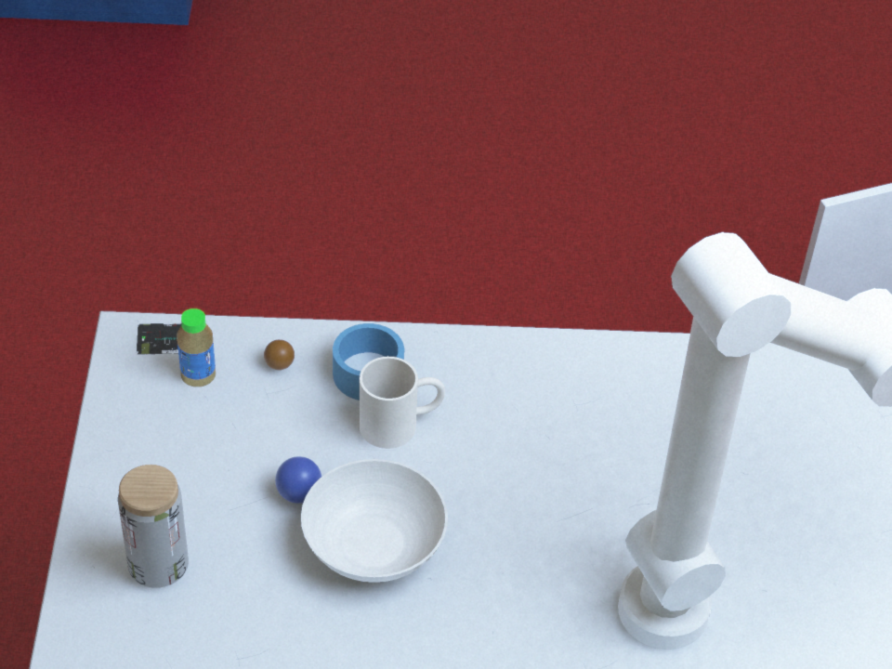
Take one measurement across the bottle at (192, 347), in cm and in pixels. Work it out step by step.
True span ≈ 4.3 cm
Edges: (179, 349), (213, 346)
Apparent span = √((213 - 179)² + (349 - 346)²) = 34 px
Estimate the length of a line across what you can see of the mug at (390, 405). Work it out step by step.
True span ≈ 11.2 cm
Edges: (369, 442), (413, 366)
Apparent span = √((413 - 369)² + (442 - 366)²) = 88 px
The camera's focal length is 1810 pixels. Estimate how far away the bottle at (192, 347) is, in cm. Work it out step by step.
Depth = focal length × true span / apparent span = 1810 × 4.3 / 34 = 228.9 cm
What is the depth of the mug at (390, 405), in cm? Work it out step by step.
Depth = focal length × true span / apparent span = 1810 × 11.2 / 88 = 230.4 cm
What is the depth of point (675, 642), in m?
2.062
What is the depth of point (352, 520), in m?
2.176
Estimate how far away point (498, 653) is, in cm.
206.4
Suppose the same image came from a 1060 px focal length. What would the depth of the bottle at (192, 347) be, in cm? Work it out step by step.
Depth = focal length × true span / apparent span = 1060 × 4.3 / 34 = 134.1 cm
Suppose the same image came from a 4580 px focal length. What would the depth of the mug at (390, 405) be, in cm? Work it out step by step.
Depth = focal length × true span / apparent span = 4580 × 11.2 / 88 = 582.9 cm
